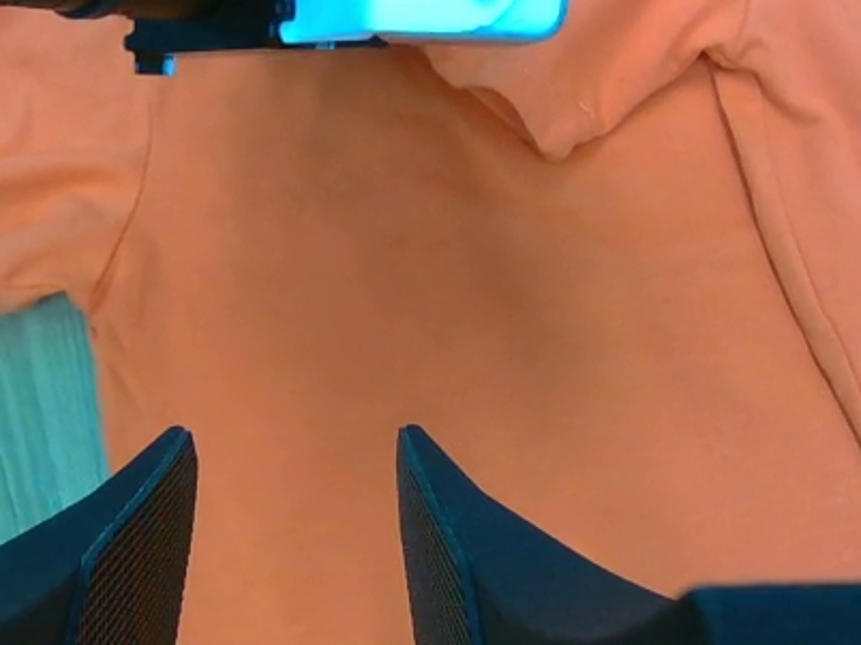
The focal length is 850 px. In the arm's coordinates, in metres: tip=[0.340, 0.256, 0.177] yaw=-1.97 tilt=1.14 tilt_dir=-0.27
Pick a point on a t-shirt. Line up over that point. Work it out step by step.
T-shirt: at (669, 258)
Where the gripper would land: (435, 498)
Offset right in the image ≈ 0.085 m
Offset up in the image ≈ 0.079 m
Image right, in the arm's axes = (cos(yaw), sin(yaw)) = (cos(-1.97), sin(-1.97)) = (-0.389, -0.921)
Image up, in the arm's axes = (-sin(yaw), cos(yaw)) = (0.921, -0.389)
Move = offset right × image right + offset up × image up = 0.085 × (-0.389, -0.921) + 0.079 × (0.921, -0.389) = (0.040, -0.109) m
Target = tip + move = (0.340, 0.256) + (0.040, -0.109) = (0.380, 0.147) m
Length of the move = √(0.040² + (-0.109)²) = 0.116 m
Lined up before the move (within 0.02 m)? 0.116 ≥ 0.02, so no
